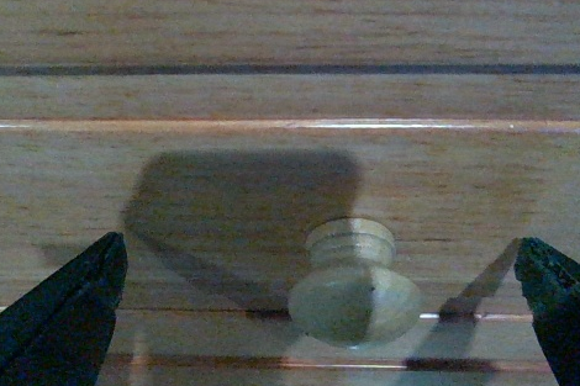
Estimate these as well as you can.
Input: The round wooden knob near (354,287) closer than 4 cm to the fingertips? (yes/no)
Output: yes
